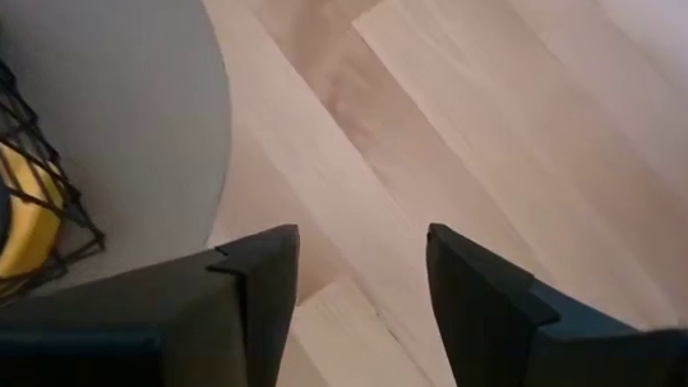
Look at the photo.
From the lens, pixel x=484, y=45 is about 26.8 centimeters away.
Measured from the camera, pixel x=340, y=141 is 25.3 centimeters away.
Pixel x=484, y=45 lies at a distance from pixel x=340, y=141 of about 11.3 centimeters.
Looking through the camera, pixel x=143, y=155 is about 24.4 centimeters away.
